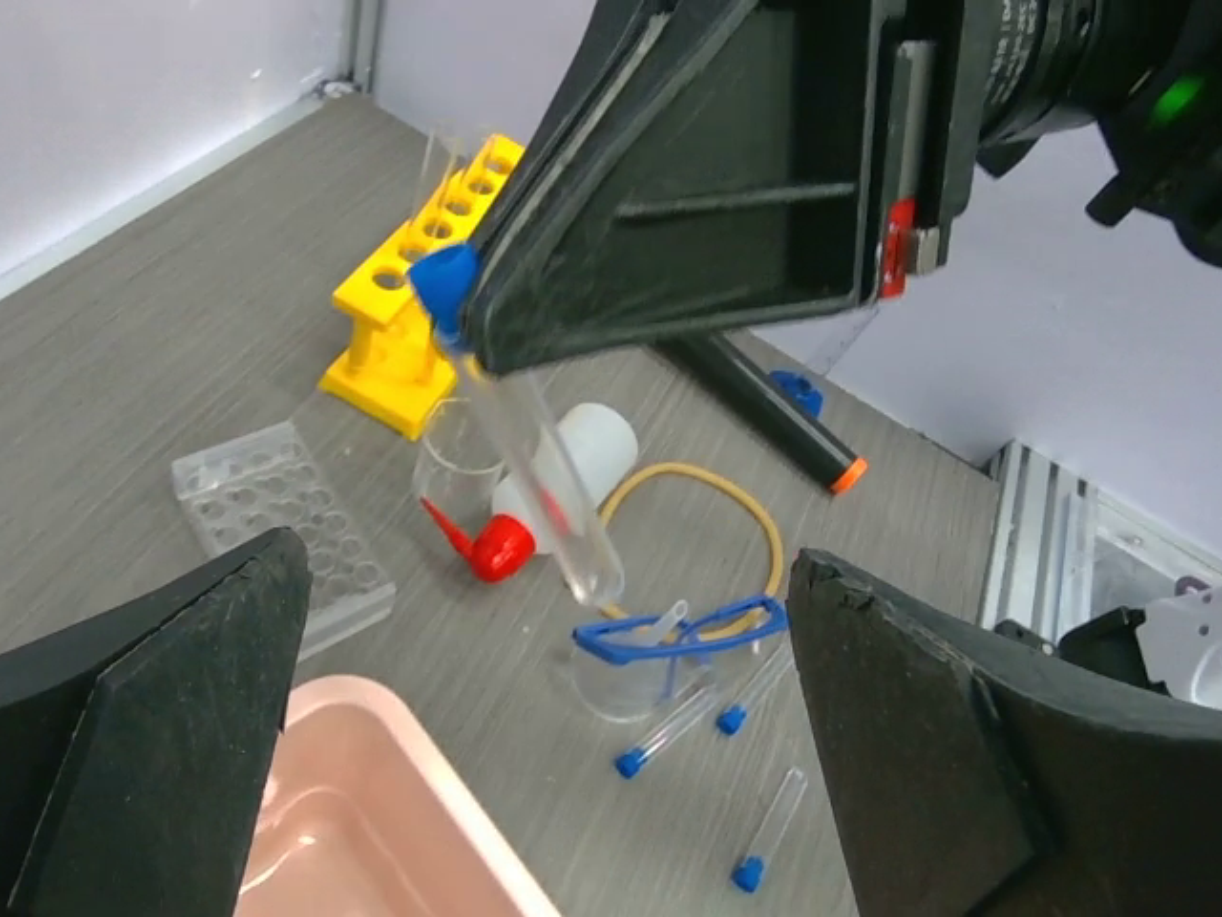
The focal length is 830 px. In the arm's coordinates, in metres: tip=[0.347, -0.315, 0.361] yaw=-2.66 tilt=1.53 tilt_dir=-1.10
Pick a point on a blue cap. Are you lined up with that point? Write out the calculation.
Blue cap: at (442, 276)
Going straight down, the gripper lands at: (376, 898)
Error right in the image ~ -0.026 m, after correcting for the viewing angle (in raw pixels, the point is right of the landing spot)
Error up in the image ~ 0.037 m
Image right, in the arm's axes = (cos(yaw), sin(yaw)) = (cos(-2.66), sin(-2.66)) = (-0.886, -0.463)
Image up, in the arm's axes = (-sin(yaw), cos(yaw)) = (0.463, -0.886)
Move = error right * image right + error up * image up = -0.026 * (-0.886, -0.463) + 0.037 * (0.463, -0.886) = (0.040, -0.021) m
Goal = tip + move = (0.347, -0.315) + (0.040, -0.021) = (0.387, -0.336) m
Length of the move = sqrt(0.040**2 + (-0.021)**2) = 0.045 m
Lined up (within 0.02 m)? 0.045 >= 0.02, so no
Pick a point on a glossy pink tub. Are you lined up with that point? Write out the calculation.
Glossy pink tub: at (380, 845)
Going straight down, the gripper lands at: (376, 898)
Error right in the image ~ -0.004 m
Error up in the image ~ 0.017 m
Image right, in the arm's axes = (cos(yaw), sin(yaw)) = (cos(-2.66), sin(-2.66)) = (-0.886, -0.463)
Image up, in the arm's axes = (-sin(yaw), cos(yaw)) = (0.463, -0.886)
Move = error right * image right + error up * image up = -0.004 * (-0.886, -0.463) + 0.017 * (0.463, -0.886) = (0.011, -0.013) m
Goal = tip + move = (0.347, -0.315) + (0.011, -0.013) = (0.358, -0.328) m
Length of the move = sqrt(0.011**2 + (-0.013)**2) = 0.017 m
Lined up (within 0.02 m)? 0.017 < 0.02, so yes
